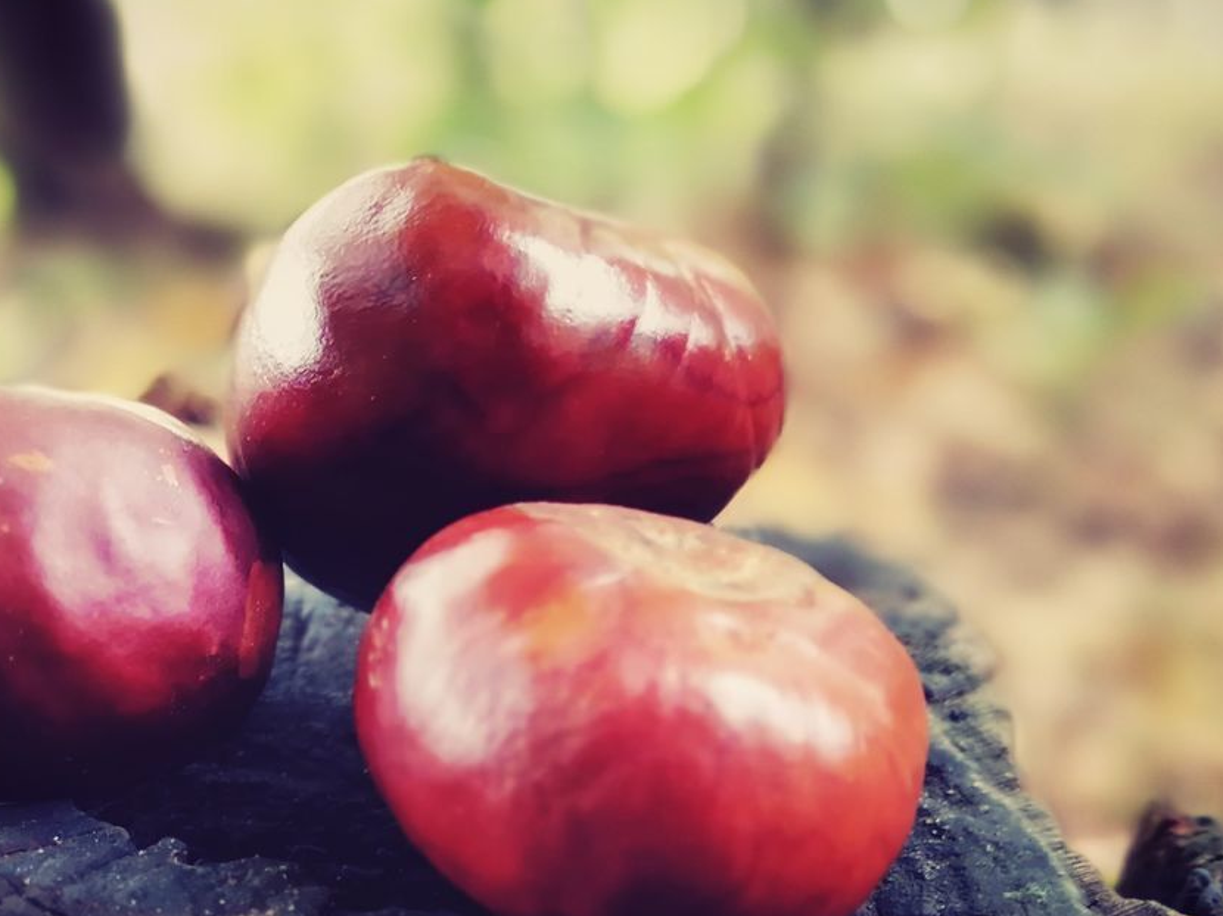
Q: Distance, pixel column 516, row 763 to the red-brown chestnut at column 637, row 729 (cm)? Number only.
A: 0.7
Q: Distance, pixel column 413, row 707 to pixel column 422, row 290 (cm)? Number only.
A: 2.8
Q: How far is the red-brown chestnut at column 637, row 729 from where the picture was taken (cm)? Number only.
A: 10.0
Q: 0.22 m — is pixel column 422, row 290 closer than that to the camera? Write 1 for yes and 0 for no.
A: 1
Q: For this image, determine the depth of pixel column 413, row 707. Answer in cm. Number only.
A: 10.6
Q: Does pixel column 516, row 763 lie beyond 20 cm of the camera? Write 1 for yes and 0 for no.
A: 0
